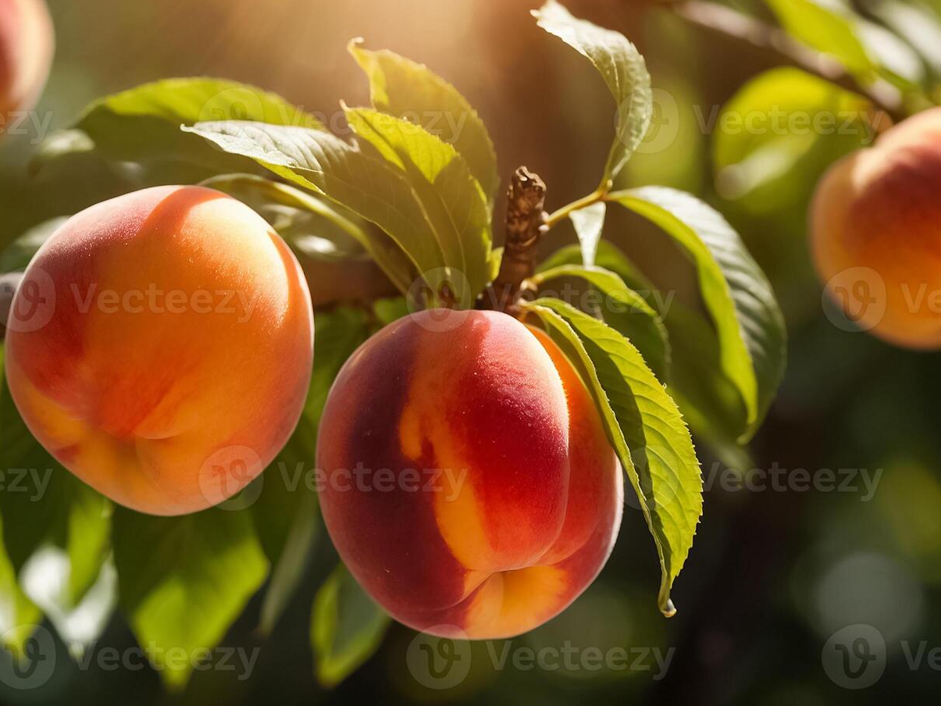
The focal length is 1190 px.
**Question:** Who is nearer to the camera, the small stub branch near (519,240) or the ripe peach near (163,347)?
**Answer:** That would be the ripe peach.

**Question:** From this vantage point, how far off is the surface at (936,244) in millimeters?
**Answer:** It's 388 mm away.

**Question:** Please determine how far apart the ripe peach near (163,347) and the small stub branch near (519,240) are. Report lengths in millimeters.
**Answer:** 92 mm or so.

